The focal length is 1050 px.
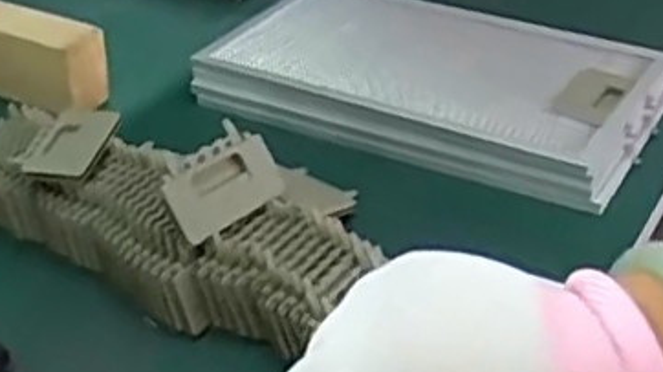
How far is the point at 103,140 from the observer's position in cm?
70.0

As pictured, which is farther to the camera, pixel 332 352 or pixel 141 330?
pixel 141 330

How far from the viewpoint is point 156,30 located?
1.14 meters

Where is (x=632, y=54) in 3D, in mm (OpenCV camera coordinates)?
(237, -104, 846)

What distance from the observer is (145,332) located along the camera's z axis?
1.997 feet

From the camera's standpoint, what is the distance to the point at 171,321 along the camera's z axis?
0.61 m

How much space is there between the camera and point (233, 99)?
842mm

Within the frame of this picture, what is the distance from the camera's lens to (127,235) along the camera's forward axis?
0.62 meters

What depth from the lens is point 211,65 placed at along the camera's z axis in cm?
84.7

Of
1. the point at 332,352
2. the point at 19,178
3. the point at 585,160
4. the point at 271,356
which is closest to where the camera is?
the point at 332,352

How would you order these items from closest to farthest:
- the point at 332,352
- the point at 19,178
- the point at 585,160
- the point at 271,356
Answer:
1. the point at 332,352
2. the point at 271,356
3. the point at 19,178
4. the point at 585,160

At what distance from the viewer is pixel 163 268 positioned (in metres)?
0.60

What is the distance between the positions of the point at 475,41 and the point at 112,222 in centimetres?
40.3

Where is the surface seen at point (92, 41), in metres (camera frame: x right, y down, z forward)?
(-0.192, -0.116, 0.832)

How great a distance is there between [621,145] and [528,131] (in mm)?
66

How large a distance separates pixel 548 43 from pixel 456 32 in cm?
8.3

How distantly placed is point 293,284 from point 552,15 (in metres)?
1.27

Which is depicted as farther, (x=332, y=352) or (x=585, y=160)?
(x=585, y=160)

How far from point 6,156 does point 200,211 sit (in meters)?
0.17

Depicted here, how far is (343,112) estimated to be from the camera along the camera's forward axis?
79.6 cm

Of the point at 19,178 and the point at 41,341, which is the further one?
the point at 19,178

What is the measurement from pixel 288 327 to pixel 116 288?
14.0cm

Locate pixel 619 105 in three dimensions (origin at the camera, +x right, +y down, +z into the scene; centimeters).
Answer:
(20.5, -5.8, 76.4)
